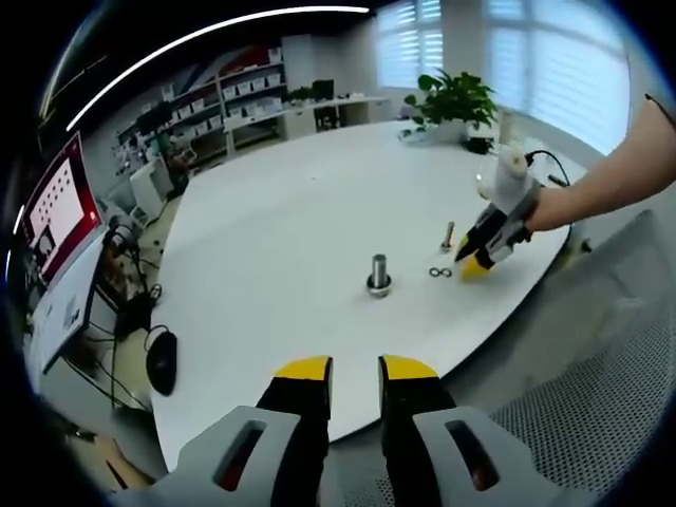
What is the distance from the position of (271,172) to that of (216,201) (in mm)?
222

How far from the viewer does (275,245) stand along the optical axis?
1.407 ft

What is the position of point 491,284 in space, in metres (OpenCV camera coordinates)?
(0.232, 0.045, 0.317)

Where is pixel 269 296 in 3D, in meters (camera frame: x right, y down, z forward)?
(-0.131, 0.062, 0.341)

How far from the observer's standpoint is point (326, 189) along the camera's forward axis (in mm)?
572

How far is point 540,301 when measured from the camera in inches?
11.01

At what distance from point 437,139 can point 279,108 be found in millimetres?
2703

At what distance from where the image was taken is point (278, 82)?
3583mm

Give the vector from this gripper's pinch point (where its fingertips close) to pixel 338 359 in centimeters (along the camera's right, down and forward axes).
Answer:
(-1.4, 7.8, 13.7)

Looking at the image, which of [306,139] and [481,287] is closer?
[481,287]

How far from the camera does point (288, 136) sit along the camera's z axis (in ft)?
8.536

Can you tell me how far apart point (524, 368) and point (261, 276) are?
44.8 centimetres

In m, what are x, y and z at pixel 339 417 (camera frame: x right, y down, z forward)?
(-0.013, 0.183, 0.208)

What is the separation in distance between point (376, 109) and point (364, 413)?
3506 millimetres

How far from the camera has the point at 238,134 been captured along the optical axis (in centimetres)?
394.2

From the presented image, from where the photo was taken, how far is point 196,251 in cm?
44.2

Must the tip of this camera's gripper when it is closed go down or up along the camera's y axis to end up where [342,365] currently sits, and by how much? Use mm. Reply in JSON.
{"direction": "down", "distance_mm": 84}

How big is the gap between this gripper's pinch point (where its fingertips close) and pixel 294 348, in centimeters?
18.3

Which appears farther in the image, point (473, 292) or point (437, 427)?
point (473, 292)

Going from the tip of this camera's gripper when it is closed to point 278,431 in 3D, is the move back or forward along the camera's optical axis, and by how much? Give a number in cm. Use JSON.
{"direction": "back", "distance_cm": 7.3}

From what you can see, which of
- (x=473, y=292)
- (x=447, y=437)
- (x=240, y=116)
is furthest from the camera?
(x=240, y=116)

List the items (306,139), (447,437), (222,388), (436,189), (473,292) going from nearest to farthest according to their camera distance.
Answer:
(447,437)
(222,388)
(473,292)
(436,189)
(306,139)

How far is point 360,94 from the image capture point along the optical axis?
2.891 metres

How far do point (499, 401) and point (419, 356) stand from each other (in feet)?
0.427

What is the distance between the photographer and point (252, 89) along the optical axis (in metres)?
3.463

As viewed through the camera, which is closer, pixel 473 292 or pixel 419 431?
pixel 419 431

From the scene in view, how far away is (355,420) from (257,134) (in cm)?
530.4
